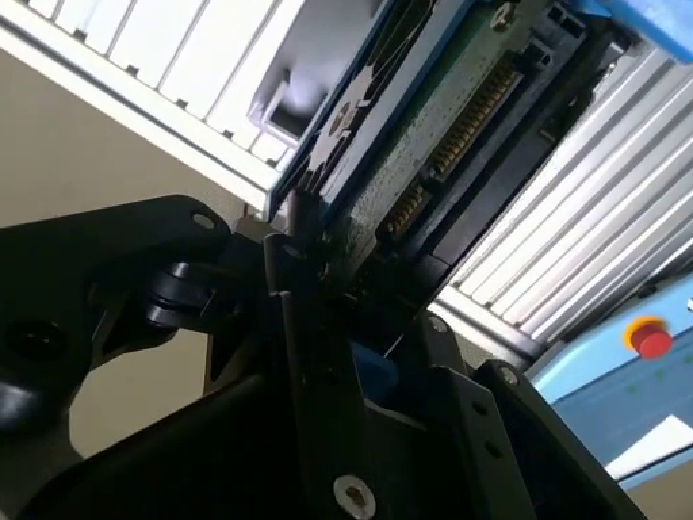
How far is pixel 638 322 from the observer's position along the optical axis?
472 mm

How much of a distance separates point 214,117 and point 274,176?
0.213 feet

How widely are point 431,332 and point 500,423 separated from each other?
3.3cm

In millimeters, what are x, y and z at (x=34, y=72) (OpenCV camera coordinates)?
(-233, -140, 386)

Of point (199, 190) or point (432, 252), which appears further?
point (199, 190)

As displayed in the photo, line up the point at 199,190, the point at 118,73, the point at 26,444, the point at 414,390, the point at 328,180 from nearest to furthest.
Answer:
the point at 26,444
the point at 414,390
the point at 328,180
the point at 118,73
the point at 199,190

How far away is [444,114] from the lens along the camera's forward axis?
0.390ft

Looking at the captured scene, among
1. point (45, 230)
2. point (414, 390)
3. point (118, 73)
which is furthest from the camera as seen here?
point (118, 73)

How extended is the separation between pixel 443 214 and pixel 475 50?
3.6 cm

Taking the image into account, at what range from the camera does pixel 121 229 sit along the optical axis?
95 millimetres

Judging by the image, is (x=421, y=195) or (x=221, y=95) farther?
(x=221, y=95)

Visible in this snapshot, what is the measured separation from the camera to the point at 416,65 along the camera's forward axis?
13.5cm

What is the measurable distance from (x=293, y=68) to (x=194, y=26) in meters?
0.075

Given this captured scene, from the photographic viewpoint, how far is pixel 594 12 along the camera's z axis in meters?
0.101

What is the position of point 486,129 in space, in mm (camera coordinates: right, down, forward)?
(29, -27, 112)

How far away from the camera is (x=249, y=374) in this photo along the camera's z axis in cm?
9.7

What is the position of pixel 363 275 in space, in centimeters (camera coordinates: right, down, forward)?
(0.4, 0.4, 12.3)

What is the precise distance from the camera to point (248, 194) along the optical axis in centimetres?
43.8

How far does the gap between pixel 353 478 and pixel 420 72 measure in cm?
9.9

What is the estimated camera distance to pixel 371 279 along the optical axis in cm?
12.4

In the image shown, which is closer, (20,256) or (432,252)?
(20,256)

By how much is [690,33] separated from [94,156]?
423mm

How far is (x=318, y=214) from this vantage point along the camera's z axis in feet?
0.495
